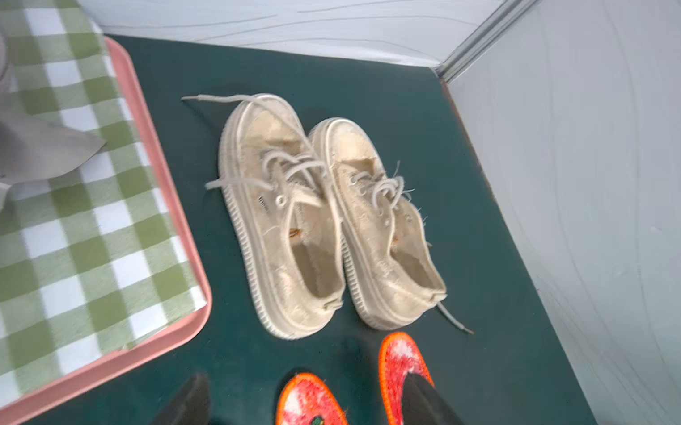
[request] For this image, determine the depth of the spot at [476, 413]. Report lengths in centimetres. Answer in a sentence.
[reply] In this image, the depth of the spot at [476, 413] is roughly 38.4 cm.
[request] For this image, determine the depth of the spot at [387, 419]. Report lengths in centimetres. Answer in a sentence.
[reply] In this image, the depth of the spot at [387, 419] is roughly 32.0 cm.
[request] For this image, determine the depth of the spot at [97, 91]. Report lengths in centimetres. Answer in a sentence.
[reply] In this image, the depth of the spot at [97, 91] is roughly 26.7 cm.
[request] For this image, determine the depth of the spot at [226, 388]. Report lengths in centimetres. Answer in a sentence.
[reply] In this image, the depth of the spot at [226, 388] is roughly 25.1 cm.
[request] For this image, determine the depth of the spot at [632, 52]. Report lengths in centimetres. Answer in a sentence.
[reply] In this image, the depth of the spot at [632, 52] is roughly 46.1 cm.
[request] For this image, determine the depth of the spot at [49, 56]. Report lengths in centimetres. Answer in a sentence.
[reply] In this image, the depth of the spot at [49, 56] is roughly 25.3 cm.
